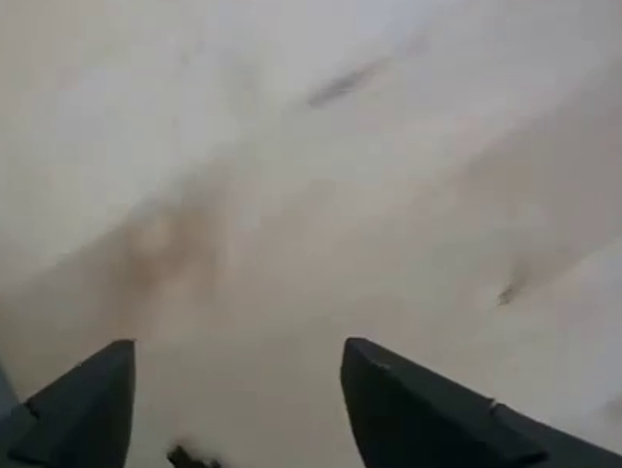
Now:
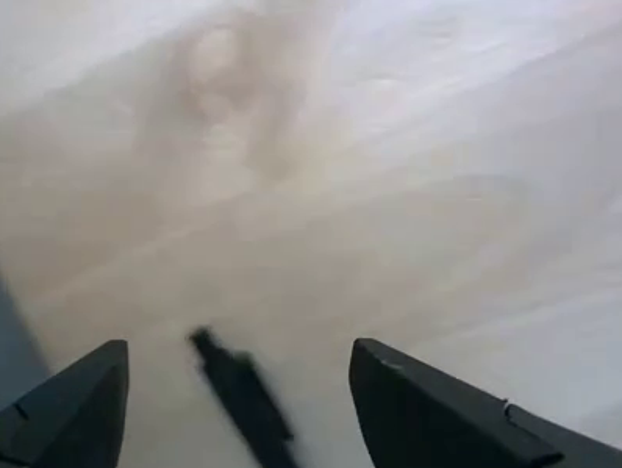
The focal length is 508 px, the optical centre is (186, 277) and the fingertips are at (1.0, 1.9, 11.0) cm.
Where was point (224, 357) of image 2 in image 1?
[199, 467]
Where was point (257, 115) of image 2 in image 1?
[194, 274]
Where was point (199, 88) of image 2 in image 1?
[148, 262]
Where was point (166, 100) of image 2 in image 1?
[125, 274]
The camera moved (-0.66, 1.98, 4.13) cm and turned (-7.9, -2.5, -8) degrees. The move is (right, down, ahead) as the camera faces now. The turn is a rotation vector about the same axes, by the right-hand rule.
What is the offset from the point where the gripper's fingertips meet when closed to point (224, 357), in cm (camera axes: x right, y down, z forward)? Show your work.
Same point in image 1: (199, 467)
Lens distortion: small
Without the rotation = (199, 467) rotated by (7.9, 2.5, 8) degrees = (199, 392)
Shift in y = 392 - 357 = 35 px
Pixels from centre = 392 - 277 = 115 px
Depth = (focal length * move down - pixels from centre * move ahead) / shift = (508 * 1.98 - 115 * 4.13) / 35 = (1005.84 - 474.95) / 35 = 530.89 / 35 = 15.2 cm
Right of the camera = (x - centre x) * depth / focal length = (224 - 186) * 15.2 / 508 = 1.1 cm
Down from the camera = (y - centre y) * depth / focal length = (357 - 277) * 15.2 / 508 = 2.4 cm
From the fingertips = (right, down, depth) - fingertips = (1.1, 2.4, 15.2) - (1.0, 1.9, 11.0) = (0.1, 0.5, 4.2) cm
If I closed now, would that point be between the fingertips? no
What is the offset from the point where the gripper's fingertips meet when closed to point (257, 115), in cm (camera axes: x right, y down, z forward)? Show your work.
Same point in image 1: (194, 274)
Lens distortion: small
Without the rotation = (194, 274) rotated by (7.9, 2.5, 8) degrees = (222, 206)
Shift in y = 206 - 115 = 91 px
Pixels from centre = 206 - 277 = -71 px
Depth = (focal length * move down - pixels from centre * move ahead) / shift = (508 * 1.98 - (-71) * 4.13) / 91 = (1005.84 - (-293.23)) / 91 = 1299.07 / 91 = 14.3 cm
Right of the camera = (x - centre x) * depth / focal length = (257 - 186) * 14.3 / 508 = 2.0 cm
Down from the camera = (y - centre y) * depth / focal length = (115 - 277) * 14.3 / 508 = -4.6 cm
From the fingertips = (right, down, depth) - fingertips = (2.0, -4.6, 14.3) - (1.0, 1.9, 11.0) = (1.0, -6.5, 3.3) cm
If I closed now, would that point be between the fingertips? no
